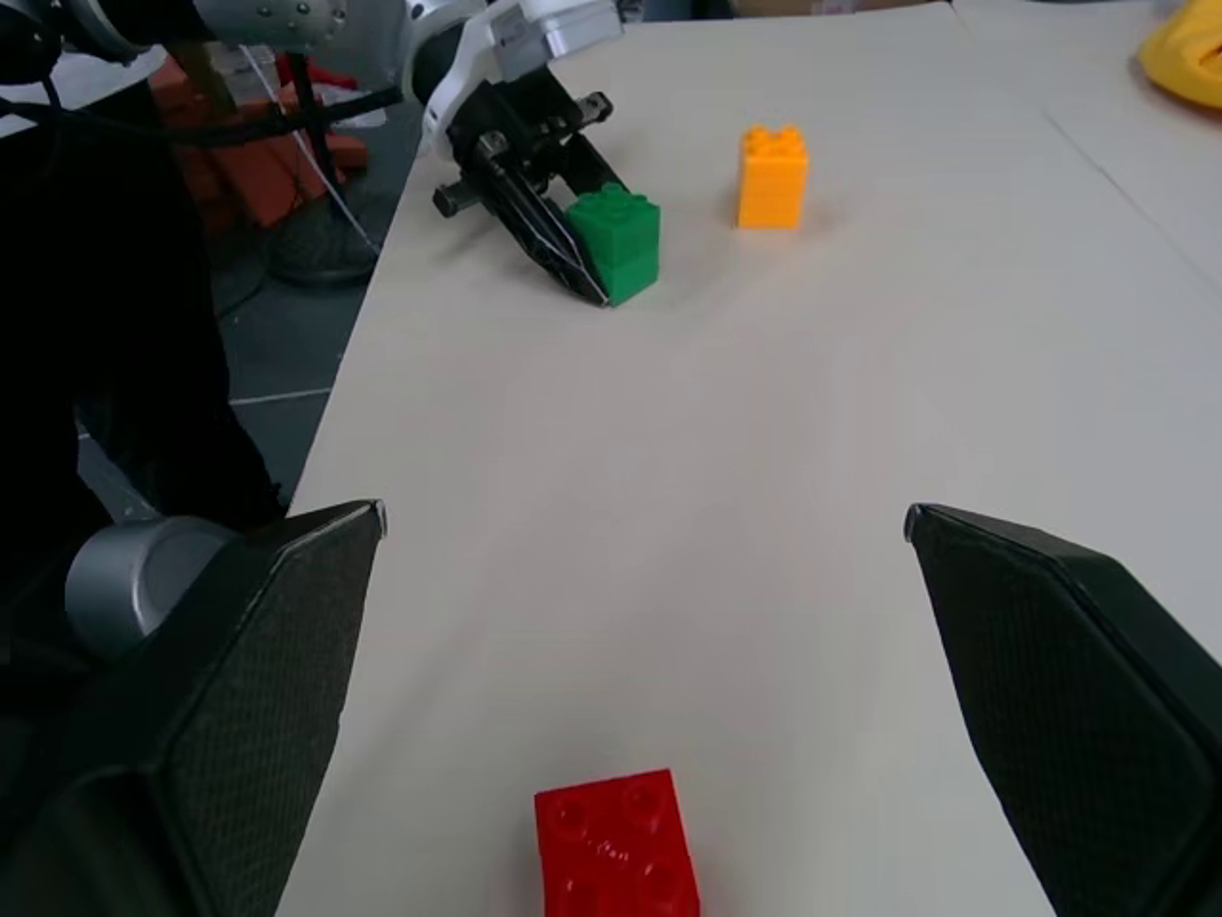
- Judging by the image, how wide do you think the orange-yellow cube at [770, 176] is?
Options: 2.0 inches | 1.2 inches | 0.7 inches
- 1.2 inches
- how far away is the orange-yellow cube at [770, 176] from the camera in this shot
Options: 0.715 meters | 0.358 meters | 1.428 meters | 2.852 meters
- 0.358 meters
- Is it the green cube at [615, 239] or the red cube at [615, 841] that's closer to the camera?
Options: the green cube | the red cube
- the red cube
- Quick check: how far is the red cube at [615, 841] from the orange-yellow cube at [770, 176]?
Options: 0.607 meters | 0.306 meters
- 0.306 meters
